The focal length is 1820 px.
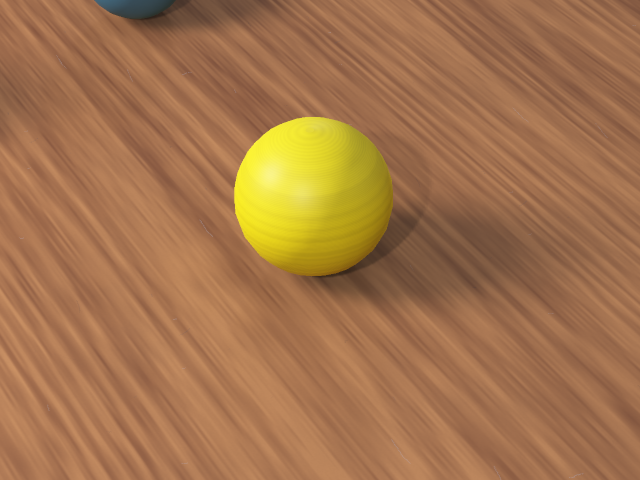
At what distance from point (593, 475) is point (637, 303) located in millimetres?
103

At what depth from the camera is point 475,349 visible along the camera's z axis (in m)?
0.734

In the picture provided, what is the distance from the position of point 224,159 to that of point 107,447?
195 millimetres

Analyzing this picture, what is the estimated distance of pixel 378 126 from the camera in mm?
866

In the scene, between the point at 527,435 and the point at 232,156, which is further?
the point at 232,156

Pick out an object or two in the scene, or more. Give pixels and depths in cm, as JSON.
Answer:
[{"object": "ball", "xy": [313, 196], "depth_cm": 73.2}]

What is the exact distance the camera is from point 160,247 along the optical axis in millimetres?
798

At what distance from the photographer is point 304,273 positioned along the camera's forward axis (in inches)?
29.84

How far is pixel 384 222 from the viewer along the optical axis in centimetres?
75.4

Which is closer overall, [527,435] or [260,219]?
[527,435]

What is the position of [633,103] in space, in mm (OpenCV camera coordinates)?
(150, -65, 872)

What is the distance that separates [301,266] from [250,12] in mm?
246

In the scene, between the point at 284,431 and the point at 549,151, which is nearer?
the point at 284,431

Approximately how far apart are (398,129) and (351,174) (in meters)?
0.131

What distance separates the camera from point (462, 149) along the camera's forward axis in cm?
84.7

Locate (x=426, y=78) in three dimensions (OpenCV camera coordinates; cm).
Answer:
(5.2, -7.9, 89.8)

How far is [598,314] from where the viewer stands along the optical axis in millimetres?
748

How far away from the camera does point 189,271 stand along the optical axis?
0.783m
